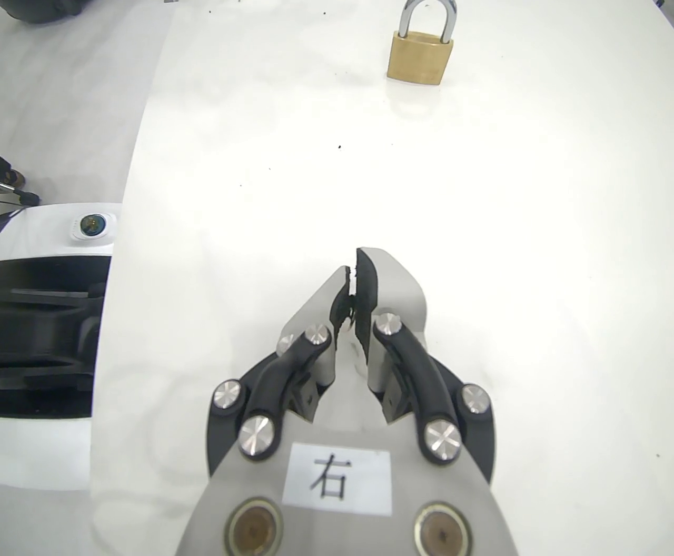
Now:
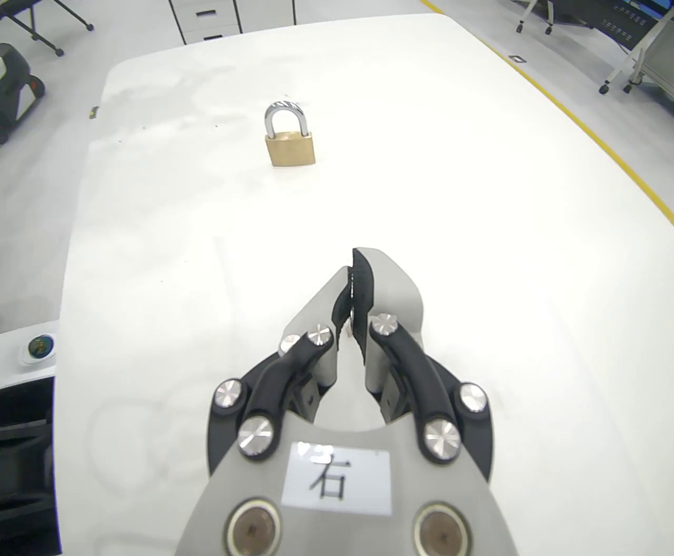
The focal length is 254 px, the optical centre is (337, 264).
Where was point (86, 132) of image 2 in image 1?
[156, 11]
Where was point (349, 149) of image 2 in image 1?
[484, 79]
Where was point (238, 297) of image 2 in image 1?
[320, 224]
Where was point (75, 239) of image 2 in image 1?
[143, 110]
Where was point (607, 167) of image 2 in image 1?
out of view
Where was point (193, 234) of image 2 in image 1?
[279, 136]
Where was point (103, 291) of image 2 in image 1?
[169, 176]
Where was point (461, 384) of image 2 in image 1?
on the gripper
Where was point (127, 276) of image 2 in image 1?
[197, 166]
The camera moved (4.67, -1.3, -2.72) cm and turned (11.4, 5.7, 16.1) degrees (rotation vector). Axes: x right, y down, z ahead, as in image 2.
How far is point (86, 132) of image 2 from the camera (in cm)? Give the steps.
In image 1: (156, 11)
Lens distortion: too large to triangulate
Depth by eye ≈ 134.3 cm
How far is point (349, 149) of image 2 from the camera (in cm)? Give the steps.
In image 1: (484, 79)
Lens distortion: too large to triangulate
Depth by eye ≈ 26.7 cm
